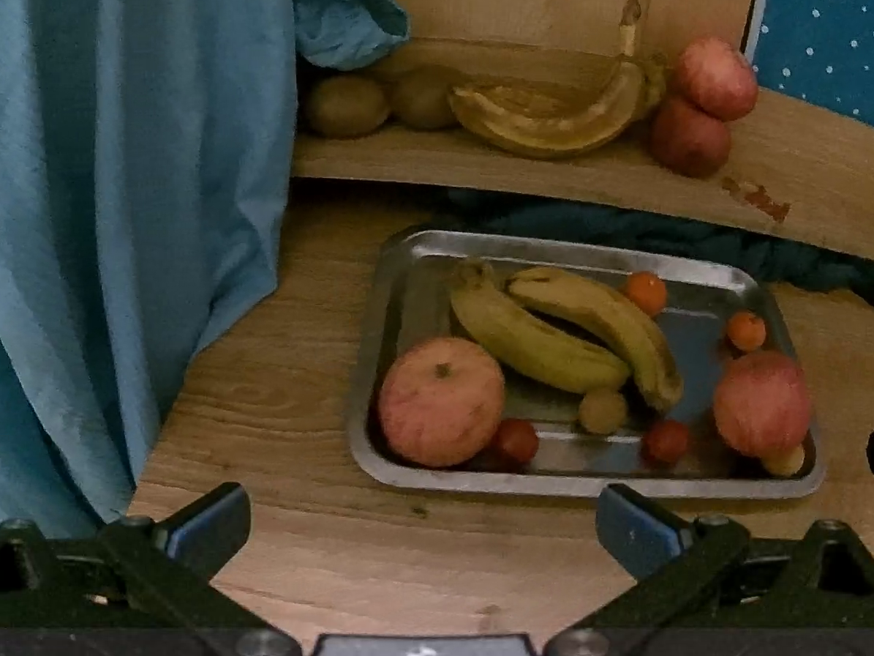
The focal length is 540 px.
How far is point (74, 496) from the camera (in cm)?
30.0
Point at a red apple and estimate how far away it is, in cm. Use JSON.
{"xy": [763, 403], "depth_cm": 24.5}
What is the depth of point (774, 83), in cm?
35.7
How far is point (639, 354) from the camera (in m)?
0.300
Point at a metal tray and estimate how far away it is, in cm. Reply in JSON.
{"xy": [412, 282], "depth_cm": 36.8}
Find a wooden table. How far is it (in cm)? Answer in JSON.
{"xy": [302, 406], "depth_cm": 30.6}
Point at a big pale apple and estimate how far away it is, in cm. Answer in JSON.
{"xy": [441, 403], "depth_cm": 24.8}
